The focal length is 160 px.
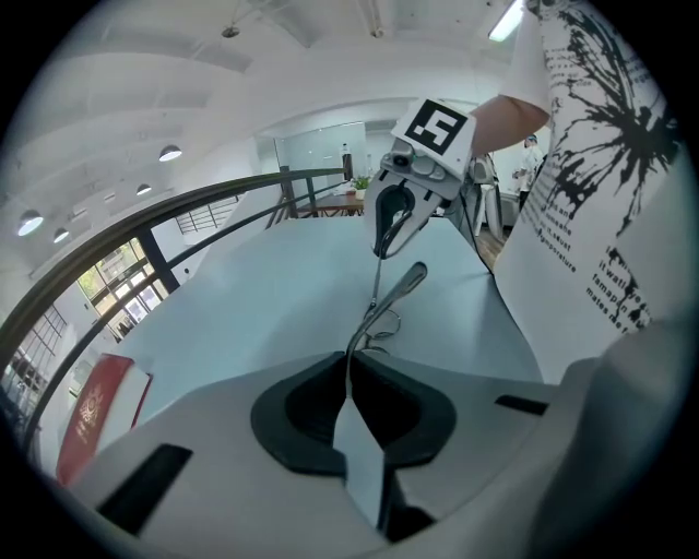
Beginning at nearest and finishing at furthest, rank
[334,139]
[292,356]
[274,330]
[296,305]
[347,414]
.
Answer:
[347,414], [292,356], [274,330], [296,305], [334,139]

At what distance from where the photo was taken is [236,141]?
3.011 metres

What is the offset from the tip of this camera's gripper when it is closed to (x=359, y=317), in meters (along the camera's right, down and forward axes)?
(0.011, 0.012, 0.135)

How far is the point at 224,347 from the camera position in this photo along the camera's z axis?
0.682ft

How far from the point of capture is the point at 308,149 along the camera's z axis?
13.701 feet

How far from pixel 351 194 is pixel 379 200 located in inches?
58.28

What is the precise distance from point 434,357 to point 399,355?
0.043 metres

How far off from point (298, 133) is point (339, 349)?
19.401 ft

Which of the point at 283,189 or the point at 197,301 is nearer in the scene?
the point at 197,301

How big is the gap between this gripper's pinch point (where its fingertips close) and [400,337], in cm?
11.8

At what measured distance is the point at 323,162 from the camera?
4.333 m

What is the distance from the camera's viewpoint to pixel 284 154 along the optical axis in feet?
14.147

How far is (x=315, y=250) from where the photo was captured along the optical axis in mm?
467

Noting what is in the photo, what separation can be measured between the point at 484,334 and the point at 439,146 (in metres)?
0.242

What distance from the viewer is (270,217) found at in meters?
3.098

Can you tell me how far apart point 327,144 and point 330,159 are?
474 mm

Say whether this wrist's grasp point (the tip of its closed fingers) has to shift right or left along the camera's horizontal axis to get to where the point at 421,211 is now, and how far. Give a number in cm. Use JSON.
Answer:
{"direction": "right", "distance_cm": 8.1}

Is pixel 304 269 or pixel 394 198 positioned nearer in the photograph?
pixel 394 198

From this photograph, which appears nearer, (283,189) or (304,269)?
(304,269)

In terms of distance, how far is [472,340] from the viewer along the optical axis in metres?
0.180

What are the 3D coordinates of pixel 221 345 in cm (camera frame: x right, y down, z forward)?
(-19.9, 11.3, 21.1)

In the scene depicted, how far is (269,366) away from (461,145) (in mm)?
333

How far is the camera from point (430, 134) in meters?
0.130

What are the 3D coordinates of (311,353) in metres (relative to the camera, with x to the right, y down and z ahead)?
(-0.046, 0.103, 0.199)

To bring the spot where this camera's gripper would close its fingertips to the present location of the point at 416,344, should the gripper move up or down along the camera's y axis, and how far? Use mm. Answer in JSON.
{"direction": "down", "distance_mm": 37}

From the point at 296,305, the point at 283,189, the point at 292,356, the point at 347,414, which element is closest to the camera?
the point at 347,414

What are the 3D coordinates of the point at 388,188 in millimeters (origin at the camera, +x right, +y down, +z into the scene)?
(53, -112, 196)
